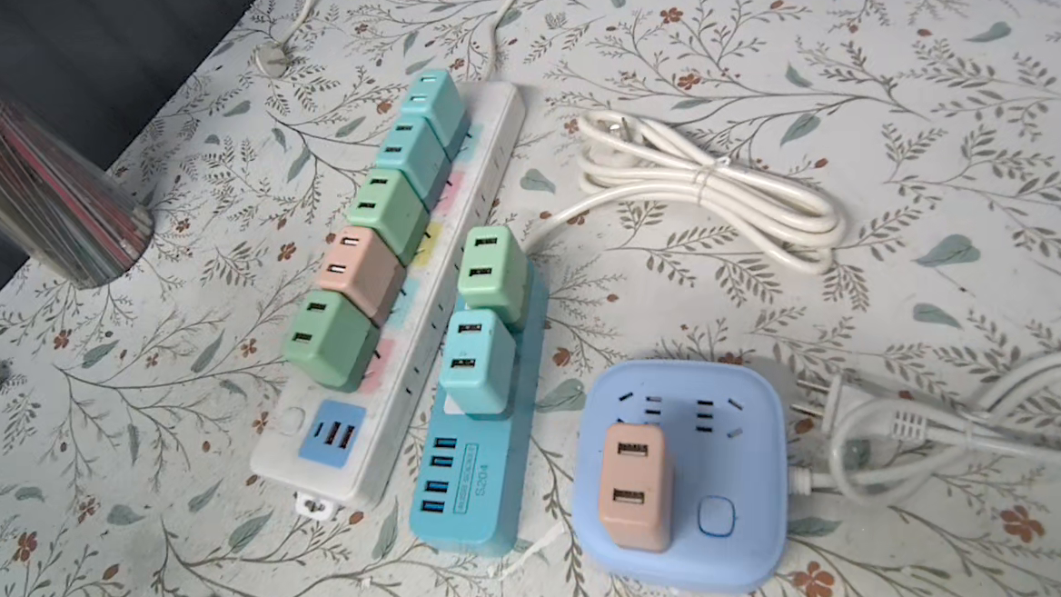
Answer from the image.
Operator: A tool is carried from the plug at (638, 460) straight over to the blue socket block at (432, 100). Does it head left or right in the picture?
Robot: Left
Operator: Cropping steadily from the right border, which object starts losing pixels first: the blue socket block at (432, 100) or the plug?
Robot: The plug
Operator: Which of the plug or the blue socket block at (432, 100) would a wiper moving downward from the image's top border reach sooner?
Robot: The blue socket block
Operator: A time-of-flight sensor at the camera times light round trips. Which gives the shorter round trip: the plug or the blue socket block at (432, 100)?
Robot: The plug
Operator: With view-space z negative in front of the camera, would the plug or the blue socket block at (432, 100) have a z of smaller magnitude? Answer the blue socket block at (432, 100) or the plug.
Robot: The plug
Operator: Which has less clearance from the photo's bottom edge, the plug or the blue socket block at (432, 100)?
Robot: The plug
